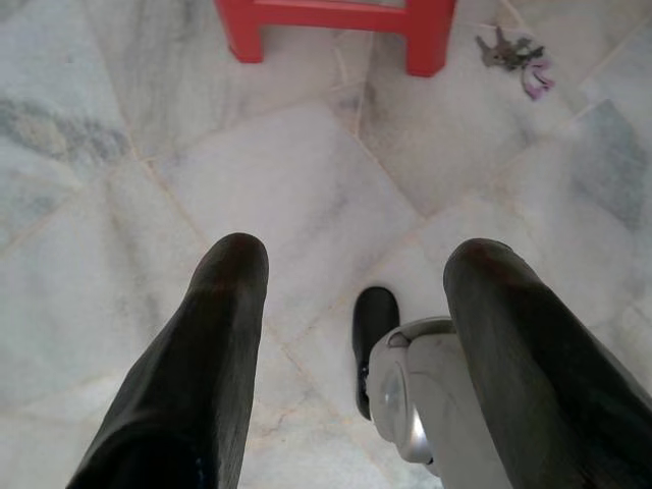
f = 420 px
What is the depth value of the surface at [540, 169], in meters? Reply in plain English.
The range from the camera to the surface at [540, 169] is 0.625 meters.
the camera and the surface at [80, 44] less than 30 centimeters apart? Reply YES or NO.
NO.
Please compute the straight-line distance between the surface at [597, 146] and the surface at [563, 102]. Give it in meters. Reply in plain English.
The Euclidean distance from the surface at [597, 146] to the surface at [563, 102] measures 0.083 meters.
